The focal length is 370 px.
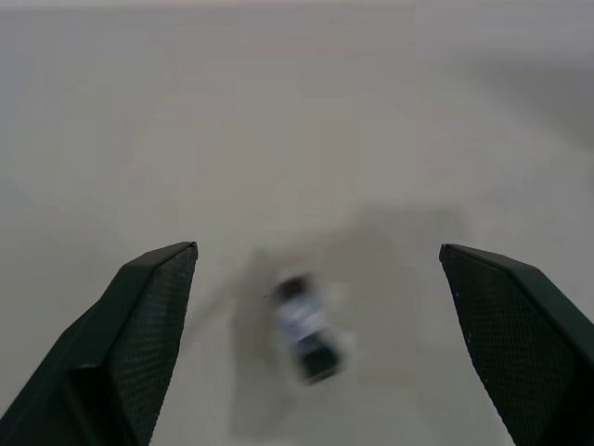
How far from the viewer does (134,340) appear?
0.064 metres

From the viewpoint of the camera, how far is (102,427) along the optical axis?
0.061 m

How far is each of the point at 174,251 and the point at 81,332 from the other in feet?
0.103

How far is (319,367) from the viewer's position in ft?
0.409

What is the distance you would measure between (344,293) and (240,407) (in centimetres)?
5.5

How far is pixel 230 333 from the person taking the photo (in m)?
0.138

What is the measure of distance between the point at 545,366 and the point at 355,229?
10.1 cm

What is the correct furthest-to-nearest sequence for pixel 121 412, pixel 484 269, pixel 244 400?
pixel 244 400 → pixel 484 269 → pixel 121 412

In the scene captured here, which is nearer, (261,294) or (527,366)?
(527,366)

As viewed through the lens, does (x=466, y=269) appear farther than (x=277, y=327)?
No

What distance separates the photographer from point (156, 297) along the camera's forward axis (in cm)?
7.4

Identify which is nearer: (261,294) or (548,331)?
(548,331)

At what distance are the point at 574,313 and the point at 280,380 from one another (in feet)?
0.306

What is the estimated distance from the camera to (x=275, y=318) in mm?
142

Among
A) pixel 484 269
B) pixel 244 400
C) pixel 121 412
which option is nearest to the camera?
pixel 121 412

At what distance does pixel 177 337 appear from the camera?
8.7cm

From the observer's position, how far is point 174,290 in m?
0.085

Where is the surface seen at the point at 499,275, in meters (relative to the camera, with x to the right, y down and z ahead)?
(0.043, 0.010, 0.076)

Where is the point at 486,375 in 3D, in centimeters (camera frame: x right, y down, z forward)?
(4.2, 3.3, 8.0)

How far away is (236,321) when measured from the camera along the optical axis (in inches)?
5.53

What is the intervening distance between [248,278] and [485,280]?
0.307 ft

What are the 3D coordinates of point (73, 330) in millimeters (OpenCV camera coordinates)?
(-38, 18, 62)

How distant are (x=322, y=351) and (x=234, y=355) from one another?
33 mm
